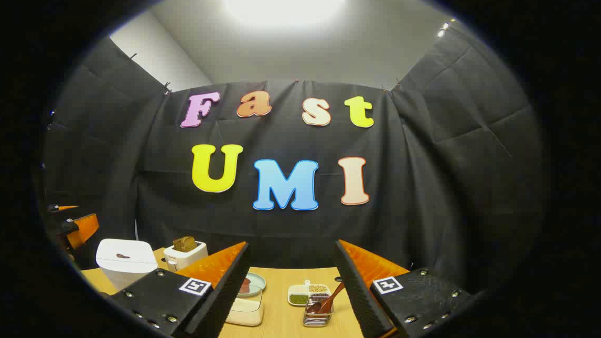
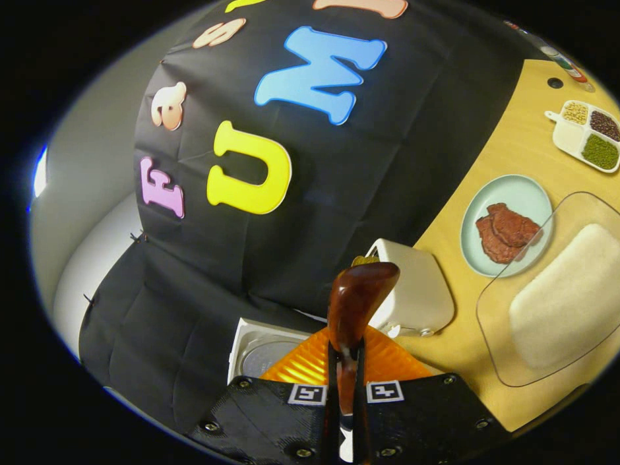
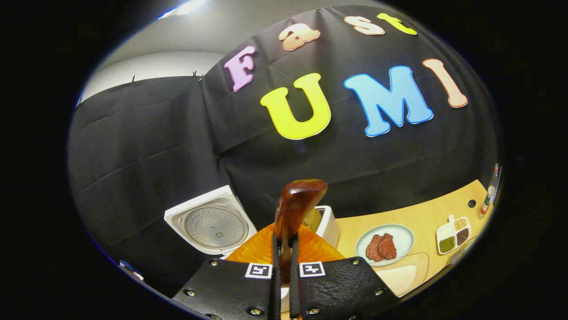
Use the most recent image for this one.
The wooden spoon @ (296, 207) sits 3.3in from the camera.
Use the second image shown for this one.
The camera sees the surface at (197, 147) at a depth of 28.1in.
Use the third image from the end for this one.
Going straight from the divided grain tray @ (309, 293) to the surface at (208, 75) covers 152.9in.
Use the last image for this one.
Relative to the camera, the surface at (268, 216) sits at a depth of 39.1in.
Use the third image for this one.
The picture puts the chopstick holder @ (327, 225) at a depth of 16.5in.
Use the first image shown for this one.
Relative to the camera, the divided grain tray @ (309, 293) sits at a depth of 18.9in.
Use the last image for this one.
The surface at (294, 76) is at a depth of 26.6in.
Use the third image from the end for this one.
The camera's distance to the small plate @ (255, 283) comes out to 21.5in.
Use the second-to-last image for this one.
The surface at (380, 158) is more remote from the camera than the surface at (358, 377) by 20.6in.
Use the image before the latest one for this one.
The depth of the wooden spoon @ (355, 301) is 3.2in.
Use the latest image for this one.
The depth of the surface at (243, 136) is 36.5in.
